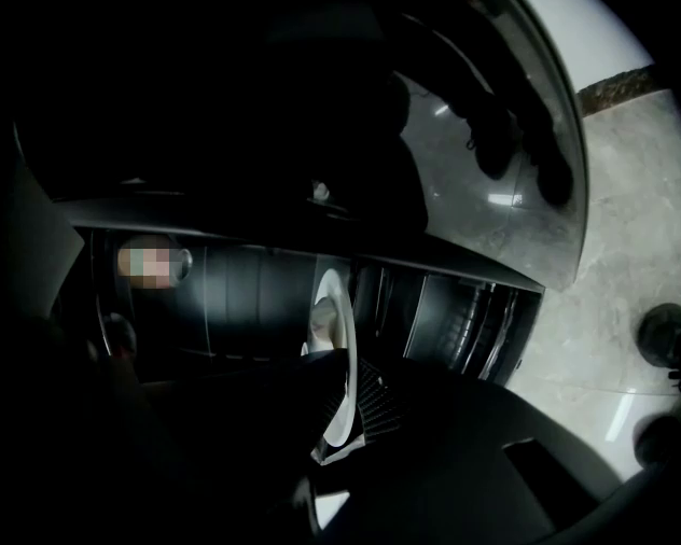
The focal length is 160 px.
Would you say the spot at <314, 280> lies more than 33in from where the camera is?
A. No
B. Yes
A. No
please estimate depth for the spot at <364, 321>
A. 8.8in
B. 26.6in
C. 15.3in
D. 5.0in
C. 15.3in
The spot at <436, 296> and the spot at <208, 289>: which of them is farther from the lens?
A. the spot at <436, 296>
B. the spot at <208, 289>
A. the spot at <436, 296>
